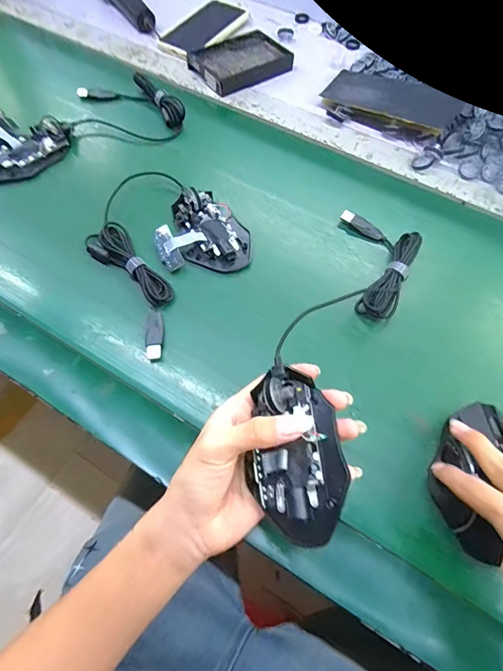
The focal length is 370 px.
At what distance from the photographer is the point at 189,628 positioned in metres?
0.387

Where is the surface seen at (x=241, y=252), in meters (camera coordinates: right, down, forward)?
(-0.010, -0.090, 0.406)

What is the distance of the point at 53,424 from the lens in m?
1.025

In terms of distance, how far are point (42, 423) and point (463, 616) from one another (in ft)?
3.446

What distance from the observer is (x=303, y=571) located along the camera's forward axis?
28.2 cm

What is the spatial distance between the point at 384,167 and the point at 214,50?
0.319 m

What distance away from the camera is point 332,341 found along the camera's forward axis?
38.3 cm

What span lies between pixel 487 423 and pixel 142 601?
0.984 feet

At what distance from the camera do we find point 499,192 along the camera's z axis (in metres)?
0.465

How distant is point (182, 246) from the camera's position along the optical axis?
0.398 metres

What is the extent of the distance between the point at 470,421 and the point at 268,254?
9.79 inches

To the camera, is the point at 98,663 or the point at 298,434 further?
the point at 98,663

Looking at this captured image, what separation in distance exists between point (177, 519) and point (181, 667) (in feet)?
0.705

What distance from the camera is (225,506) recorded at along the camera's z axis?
0.868 feet

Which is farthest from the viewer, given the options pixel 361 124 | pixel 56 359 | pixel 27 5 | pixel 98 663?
pixel 27 5

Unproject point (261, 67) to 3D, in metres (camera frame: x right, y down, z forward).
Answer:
(0.015, -0.395, 0.552)

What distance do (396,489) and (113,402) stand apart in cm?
26.4

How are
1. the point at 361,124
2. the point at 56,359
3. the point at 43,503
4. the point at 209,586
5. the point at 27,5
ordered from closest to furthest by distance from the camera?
the point at 56,359
the point at 209,586
the point at 361,124
the point at 27,5
the point at 43,503

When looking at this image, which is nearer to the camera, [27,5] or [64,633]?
[64,633]

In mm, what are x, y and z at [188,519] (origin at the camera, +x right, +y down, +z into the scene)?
(-43, 125, 255)

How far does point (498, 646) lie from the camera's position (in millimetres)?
264

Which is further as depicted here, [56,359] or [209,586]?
[209,586]

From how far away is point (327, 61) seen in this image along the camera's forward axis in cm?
57.3
